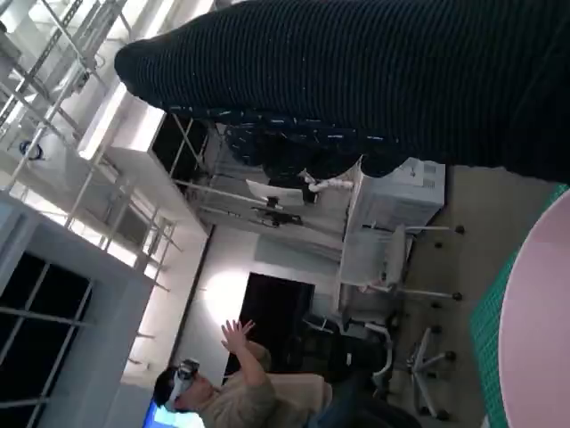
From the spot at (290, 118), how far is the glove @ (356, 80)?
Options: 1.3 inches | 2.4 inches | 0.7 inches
0.7 inches
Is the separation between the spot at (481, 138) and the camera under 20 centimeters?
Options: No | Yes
Yes
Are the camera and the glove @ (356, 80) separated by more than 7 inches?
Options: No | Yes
No
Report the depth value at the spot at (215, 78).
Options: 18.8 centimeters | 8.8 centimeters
8.8 centimeters
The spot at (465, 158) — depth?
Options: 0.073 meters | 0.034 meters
0.073 meters
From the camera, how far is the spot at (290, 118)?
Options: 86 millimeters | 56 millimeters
86 millimeters
